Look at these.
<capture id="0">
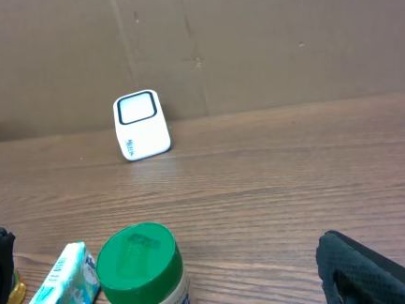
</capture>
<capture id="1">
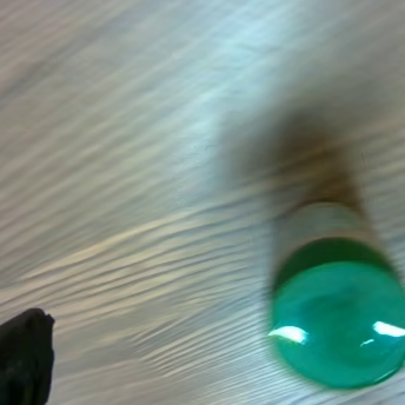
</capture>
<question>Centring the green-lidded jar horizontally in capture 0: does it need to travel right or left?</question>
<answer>right</answer>
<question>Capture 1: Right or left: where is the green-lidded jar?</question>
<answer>right</answer>
